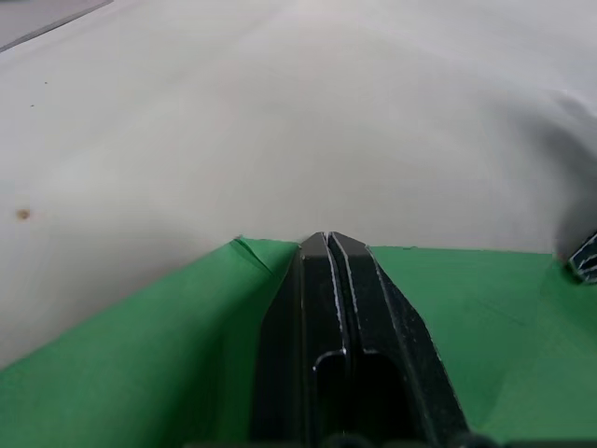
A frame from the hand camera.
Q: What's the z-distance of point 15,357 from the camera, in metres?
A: 0.072
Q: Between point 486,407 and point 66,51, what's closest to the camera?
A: point 486,407
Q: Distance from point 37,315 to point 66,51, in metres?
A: 0.109
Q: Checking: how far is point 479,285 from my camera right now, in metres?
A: 0.101
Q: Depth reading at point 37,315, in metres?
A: 0.077
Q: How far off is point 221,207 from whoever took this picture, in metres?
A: 0.107
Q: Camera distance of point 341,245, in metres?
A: 0.084
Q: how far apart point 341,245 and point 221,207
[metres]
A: 0.041
